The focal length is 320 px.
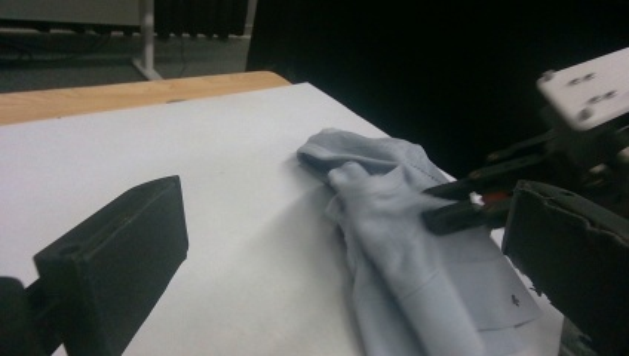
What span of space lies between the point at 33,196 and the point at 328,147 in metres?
0.269

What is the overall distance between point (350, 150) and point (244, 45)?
8.103 feet

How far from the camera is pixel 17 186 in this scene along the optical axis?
26.0 cm

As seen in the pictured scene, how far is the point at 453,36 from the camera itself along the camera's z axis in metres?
0.730

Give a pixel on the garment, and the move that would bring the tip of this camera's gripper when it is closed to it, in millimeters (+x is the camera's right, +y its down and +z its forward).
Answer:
(401,223), offset (57, 27, 136)

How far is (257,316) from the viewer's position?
0.238 meters

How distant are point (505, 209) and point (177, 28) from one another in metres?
2.471

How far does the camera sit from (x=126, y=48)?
6.090 ft

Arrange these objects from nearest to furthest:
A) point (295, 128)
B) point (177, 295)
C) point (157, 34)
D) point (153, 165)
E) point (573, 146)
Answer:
point (573, 146)
point (177, 295)
point (153, 165)
point (295, 128)
point (157, 34)

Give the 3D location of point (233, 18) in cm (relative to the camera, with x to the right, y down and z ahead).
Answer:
(-62.0, -122.5, 245.1)

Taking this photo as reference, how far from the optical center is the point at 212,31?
239.1cm

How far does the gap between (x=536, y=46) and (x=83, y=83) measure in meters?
1.720

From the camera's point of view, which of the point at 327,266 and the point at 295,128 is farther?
the point at 295,128

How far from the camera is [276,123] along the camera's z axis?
46.3 centimetres

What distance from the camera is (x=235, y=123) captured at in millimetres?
430

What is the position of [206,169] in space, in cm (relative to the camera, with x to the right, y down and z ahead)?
(-11.5, -1.0, 34.3)

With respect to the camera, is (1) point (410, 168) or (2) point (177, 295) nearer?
(2) point (177, 295)

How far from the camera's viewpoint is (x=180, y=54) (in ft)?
6.722
